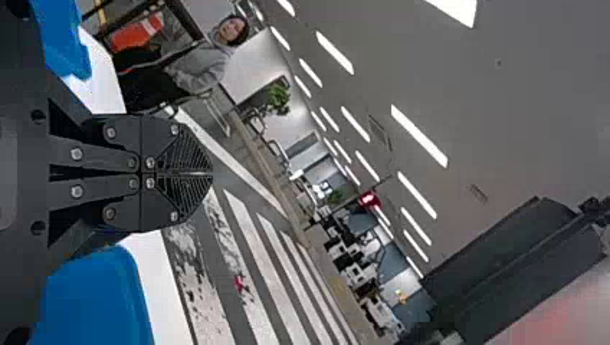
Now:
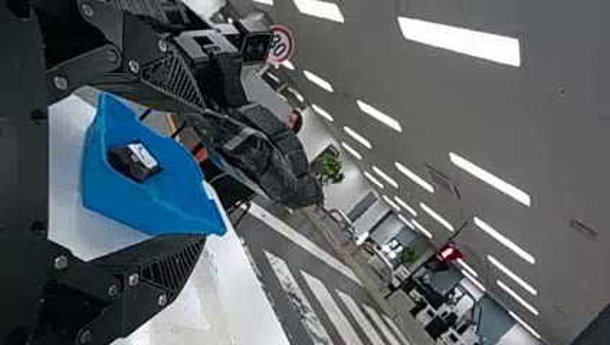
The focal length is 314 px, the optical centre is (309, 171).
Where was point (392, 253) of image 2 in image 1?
[320, 194]
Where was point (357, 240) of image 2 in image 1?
[290, 176]
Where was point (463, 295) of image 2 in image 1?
[374, 239]
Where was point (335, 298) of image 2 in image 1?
[255, 221]
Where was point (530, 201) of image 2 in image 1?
[446, 164]
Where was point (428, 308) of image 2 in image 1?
[340, 244]
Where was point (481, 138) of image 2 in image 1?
[421, 96]
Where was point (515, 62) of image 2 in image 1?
[469, 23]
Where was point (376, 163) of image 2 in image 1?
[323, 104]
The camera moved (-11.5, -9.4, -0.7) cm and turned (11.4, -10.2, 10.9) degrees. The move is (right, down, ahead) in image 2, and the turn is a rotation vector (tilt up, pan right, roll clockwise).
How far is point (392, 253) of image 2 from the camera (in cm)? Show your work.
Match in image 1: (320, 194)
Lens distortion: small
With the camera's turn undone = (320, 194) rotated by (-11.4, 10.2, -10.9) degrees = (389, 252)
Parallax in x = 389 - 392 = -3 px, too small to triangulate
Estimated depth ≈ 752.6 cm
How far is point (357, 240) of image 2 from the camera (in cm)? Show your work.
Match in image 1: (290, 176)
Lens distortion: small
With the camera's turn undone = (290, 176) rotated by (-11.4, 10.2, -10.9) degrees = (354, 238)
Parallax in x = 354 - 357 = -3 px, too small to triangulate
Estimated depth ≈ 750.9 cm
